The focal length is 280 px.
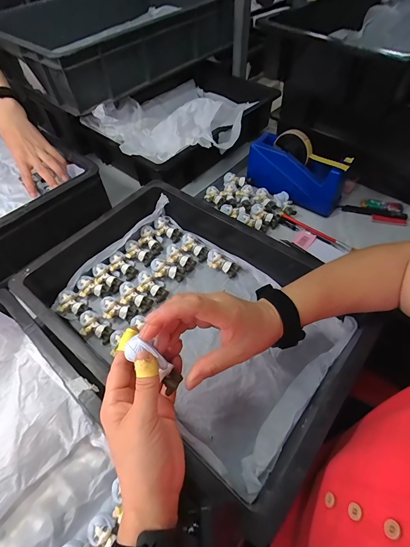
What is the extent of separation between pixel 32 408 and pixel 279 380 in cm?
31.5

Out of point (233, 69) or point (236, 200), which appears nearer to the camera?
point (236, 200)

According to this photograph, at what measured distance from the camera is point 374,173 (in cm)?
57.0

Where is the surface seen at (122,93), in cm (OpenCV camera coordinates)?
(-20.2, -44.0, 69.4)

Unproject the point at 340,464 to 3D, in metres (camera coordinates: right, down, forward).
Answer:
(0.129, 0.182, 0.272)

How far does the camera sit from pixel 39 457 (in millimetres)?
316

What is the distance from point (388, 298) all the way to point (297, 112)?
0.454 meters

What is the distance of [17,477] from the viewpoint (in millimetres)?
301

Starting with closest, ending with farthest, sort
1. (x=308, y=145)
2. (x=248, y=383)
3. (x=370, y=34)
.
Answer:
(x=248, y=383)
(x=308, y=145)
(x=370, y=34)

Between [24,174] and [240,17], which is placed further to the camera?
[240,17]

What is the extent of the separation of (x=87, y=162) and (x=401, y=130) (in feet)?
1.848

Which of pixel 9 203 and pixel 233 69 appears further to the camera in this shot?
pixel 233 69

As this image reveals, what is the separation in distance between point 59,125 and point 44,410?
2.402 ft

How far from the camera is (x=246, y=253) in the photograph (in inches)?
20.37

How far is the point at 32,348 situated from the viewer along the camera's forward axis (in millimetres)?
359

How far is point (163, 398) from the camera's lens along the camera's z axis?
0.276 m

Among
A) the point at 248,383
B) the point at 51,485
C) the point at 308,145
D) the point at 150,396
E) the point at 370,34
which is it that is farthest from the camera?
the point at 370,34

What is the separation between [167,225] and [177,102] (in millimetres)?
479

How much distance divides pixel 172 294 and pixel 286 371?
0.731ft

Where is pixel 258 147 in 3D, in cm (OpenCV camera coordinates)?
(11.1, -26.0, 58.5)

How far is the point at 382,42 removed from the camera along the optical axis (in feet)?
1.978

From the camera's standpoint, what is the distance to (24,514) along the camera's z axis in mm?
306

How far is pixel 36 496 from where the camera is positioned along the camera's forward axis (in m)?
0.311
